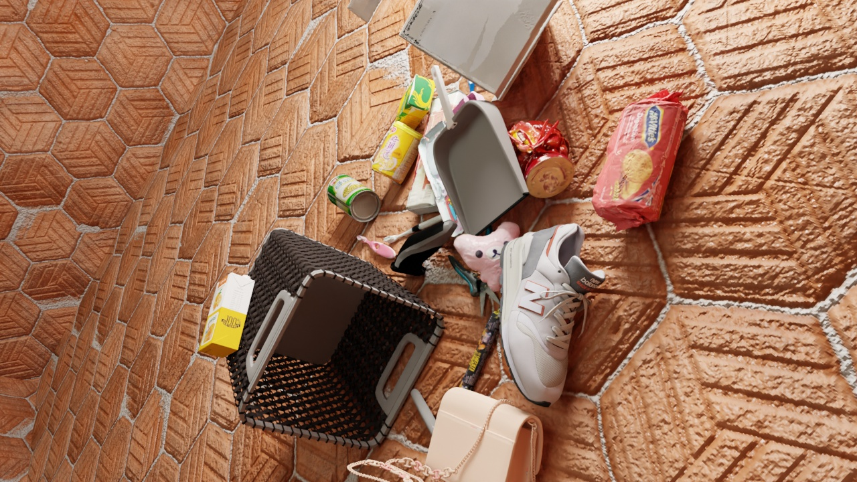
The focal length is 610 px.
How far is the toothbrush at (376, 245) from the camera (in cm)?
115.9
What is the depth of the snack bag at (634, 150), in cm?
74.0
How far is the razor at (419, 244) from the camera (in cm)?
99.6
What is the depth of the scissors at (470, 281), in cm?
93.3
